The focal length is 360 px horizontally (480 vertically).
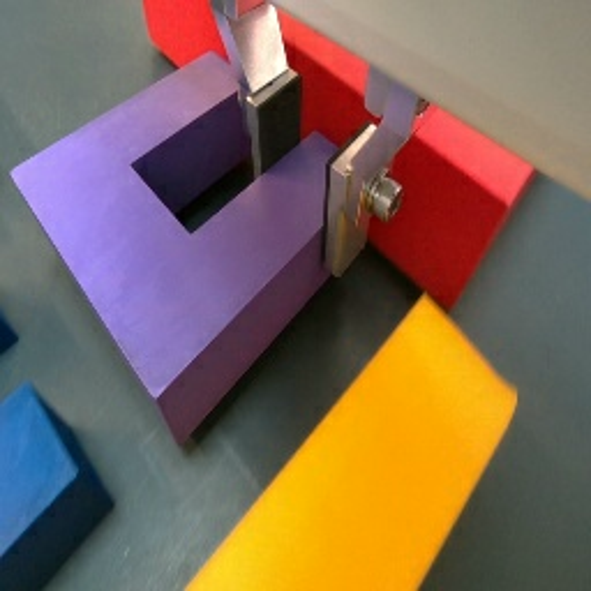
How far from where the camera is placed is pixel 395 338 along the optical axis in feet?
0.370

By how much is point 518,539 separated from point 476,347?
57 millimetres

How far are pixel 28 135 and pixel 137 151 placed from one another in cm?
11.1

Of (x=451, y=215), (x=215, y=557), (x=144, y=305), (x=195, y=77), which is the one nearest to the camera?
(x=215, y=557)

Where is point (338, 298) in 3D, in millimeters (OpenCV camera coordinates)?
(22, 1, 163)

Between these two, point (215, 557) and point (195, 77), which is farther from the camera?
point (195, 77)

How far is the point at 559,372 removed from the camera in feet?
0.500

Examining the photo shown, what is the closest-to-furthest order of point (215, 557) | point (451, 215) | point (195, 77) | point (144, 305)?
point (215, 557) < point (144, 305) < point (451, 215) < point (195, 77)

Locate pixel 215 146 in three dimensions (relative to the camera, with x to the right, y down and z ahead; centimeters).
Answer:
(-3.3, -5.1, 16.4)

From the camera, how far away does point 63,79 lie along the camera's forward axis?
0.739 feet

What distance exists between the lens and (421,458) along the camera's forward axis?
0.097m

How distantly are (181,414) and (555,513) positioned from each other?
0.133 m

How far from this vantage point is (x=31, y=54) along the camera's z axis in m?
0.236

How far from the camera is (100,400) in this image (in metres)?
0.137

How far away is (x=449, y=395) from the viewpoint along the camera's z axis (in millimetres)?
105

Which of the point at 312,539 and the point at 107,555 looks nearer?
the point at 312,539

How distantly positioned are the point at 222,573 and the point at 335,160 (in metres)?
0.087

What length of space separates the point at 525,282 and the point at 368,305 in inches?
3.14

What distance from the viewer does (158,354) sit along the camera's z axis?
0.329ft

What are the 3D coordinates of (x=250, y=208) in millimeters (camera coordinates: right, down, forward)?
(-14, -23, 126)

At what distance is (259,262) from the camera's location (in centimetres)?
11.6

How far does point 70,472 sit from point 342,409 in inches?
3.00

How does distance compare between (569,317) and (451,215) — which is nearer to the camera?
(451,215)
